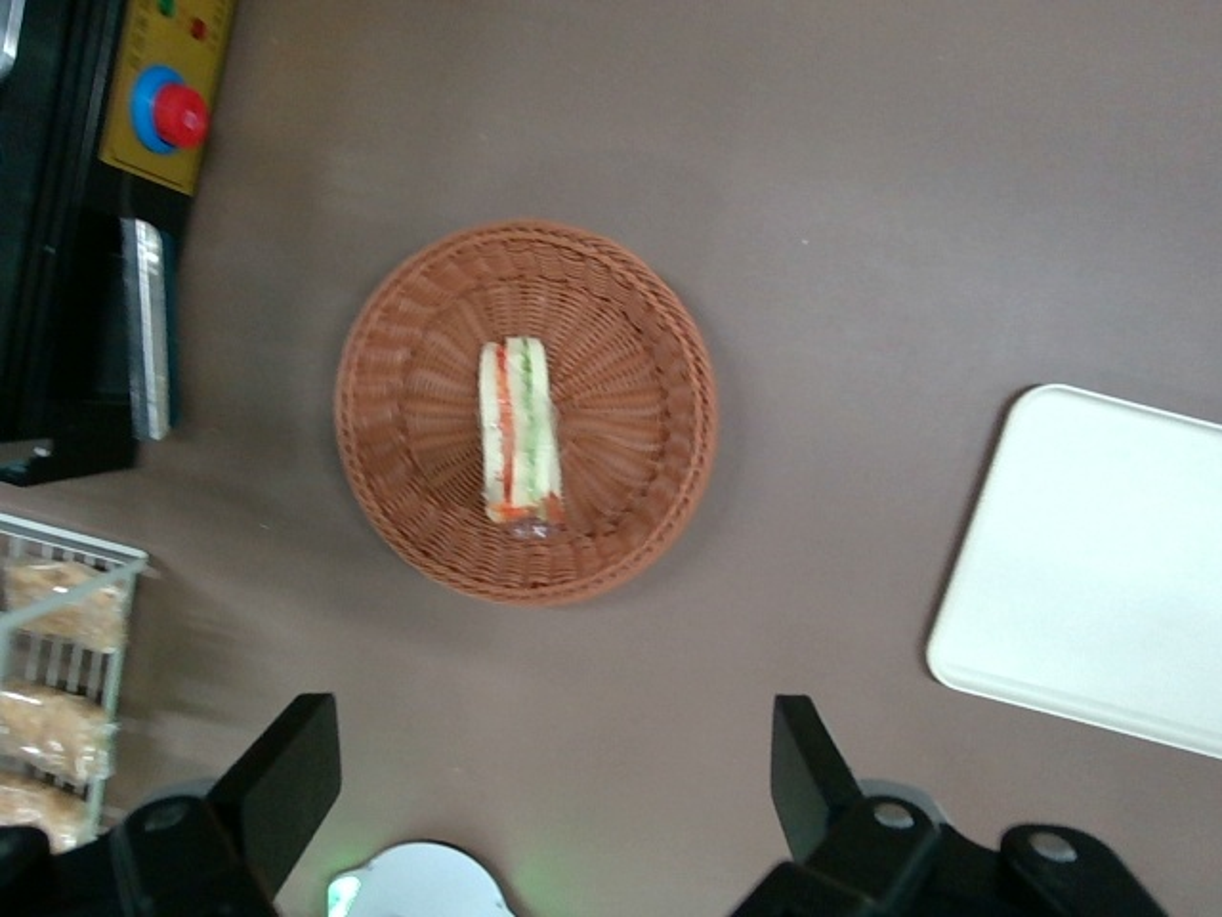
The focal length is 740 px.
Q: If a lidar swept both from the same distance, which of the round reddish-brown basket at pixel <411, 308> or the sandwich at pixel <518, 430> would it hit with more beams?
A: The round reddish-brown basket
Q: Suppose a toss meant for the sandwich at pixel <518, 430> hit the red button at pixel <178, 115> instead. Did it go wide to the right or left of the target, as seen by the camera?
A: Left
Q: In the picture, is moving to the red button at pixel <178, 115> from the centre a move towards or away from the right edge?
A: Away from
Q: Is the statement that the sandwich at pixel <518, 430> outsizes the round reddish-brown basket at pixel <411, 308> in real life untrue?
A: Yes
Q: If the image is read out row by row starting from the top, is the sandwich at pixel <518, 430> reached after the red button at pixel <178, 115>?
A: Yes
